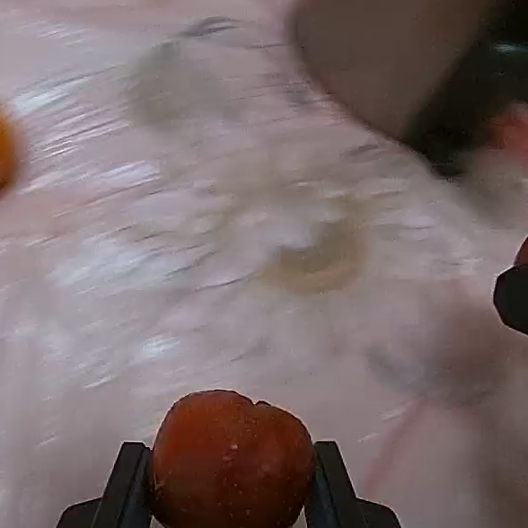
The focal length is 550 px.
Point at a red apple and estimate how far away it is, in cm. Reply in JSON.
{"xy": [228, 458], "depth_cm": 9.8}
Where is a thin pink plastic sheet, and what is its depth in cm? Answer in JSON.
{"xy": [198, 224], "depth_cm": 20.4}
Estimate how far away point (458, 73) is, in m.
0.221
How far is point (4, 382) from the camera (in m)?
0.169
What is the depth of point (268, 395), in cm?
18.5
